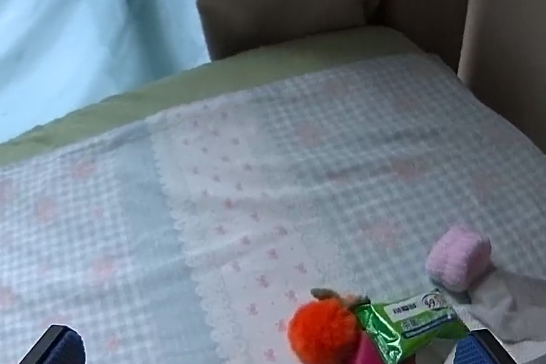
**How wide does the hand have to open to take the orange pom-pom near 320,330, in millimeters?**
70mm, roughly.

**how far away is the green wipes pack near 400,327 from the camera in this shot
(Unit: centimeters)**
The depth is 40.8cm.

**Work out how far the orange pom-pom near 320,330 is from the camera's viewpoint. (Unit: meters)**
0.418m, roughly.

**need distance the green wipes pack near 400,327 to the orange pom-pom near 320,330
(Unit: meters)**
Close to 0.079m.

